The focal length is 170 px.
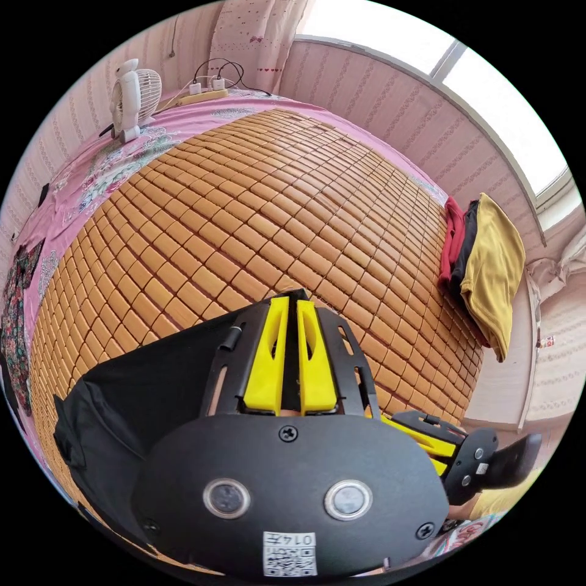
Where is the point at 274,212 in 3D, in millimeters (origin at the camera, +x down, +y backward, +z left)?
(-107, -196, 26)

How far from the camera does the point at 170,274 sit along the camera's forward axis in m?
0.151

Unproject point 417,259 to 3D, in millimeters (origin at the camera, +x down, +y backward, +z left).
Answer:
(-64, -230, -196)

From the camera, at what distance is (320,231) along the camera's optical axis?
0.201m

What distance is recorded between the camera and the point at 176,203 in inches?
6.83

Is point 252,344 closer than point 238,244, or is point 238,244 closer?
point 252,344

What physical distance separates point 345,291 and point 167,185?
11.55 inches

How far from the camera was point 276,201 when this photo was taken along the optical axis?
0.661 ft

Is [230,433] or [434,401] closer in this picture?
[230,433]

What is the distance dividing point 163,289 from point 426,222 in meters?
0.450

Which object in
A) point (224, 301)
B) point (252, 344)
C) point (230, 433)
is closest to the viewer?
point (230, 433)

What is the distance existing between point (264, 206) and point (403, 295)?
0.216 metres

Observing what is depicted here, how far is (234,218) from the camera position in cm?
18.3

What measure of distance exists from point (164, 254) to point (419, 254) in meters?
0.360

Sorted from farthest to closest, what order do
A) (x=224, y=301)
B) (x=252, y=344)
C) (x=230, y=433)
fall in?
(x=224, y=301)
(x=252, y=344)
(x=230, y=433)

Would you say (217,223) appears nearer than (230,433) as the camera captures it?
No

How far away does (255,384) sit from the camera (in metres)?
0.066

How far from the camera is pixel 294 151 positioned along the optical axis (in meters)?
0.246

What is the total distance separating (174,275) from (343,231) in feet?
0.684

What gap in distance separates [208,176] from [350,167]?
25.5cm

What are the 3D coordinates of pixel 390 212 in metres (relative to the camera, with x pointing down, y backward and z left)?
(-0.149, -0.247, -0.163)

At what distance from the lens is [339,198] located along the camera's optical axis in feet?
0.747

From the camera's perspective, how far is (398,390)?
0.167 m
